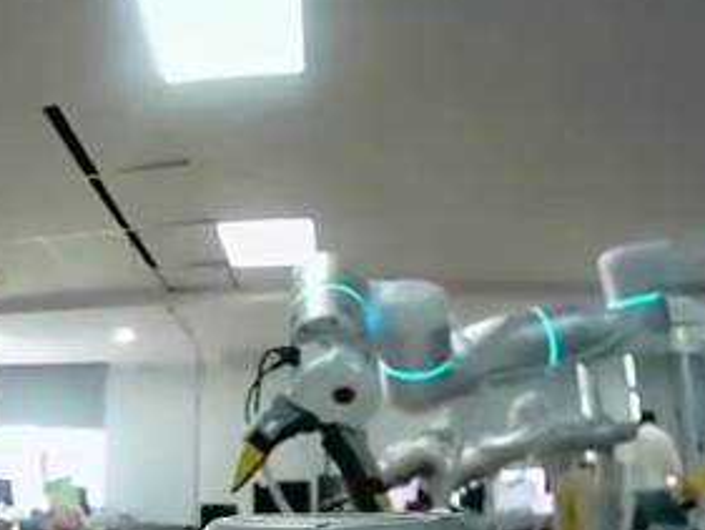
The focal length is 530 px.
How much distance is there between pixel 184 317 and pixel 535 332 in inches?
157.00

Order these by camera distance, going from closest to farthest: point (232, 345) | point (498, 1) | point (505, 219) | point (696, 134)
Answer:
point (498, 1) < point (696, 134) < point (505, 219) < point (232, 345)

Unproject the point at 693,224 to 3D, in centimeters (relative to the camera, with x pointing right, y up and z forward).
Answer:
(246.4, 40.2, 329.2)

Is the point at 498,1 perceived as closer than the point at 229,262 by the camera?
Yes

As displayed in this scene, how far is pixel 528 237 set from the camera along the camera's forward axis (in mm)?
3556

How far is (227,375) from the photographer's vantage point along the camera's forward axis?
187.34 inches

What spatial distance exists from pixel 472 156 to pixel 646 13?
123.8cm

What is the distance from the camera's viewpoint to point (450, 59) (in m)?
2.152

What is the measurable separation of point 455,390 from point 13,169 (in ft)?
8.918

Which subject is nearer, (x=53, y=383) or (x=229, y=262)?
(x=229, y=262)

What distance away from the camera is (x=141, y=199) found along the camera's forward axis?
2914mm

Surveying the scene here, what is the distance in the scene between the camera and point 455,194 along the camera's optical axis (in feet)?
10.201

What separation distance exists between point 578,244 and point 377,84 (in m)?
2.106

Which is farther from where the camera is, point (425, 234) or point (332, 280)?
point (425, 234)

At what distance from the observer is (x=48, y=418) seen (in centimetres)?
433.6

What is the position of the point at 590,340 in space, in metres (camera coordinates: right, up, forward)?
(0.348, -0.098, 0.716)

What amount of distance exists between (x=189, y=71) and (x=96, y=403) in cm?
365.4

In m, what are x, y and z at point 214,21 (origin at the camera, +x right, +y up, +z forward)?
(-0.491, 0.936, 1.809)

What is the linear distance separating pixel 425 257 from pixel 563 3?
88.97 inches

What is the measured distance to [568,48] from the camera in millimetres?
2046

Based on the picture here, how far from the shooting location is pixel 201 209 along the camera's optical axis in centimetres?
309.5

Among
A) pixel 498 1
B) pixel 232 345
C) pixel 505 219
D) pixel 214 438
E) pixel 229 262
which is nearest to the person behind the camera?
pixel 498 1

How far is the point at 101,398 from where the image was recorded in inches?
177.21
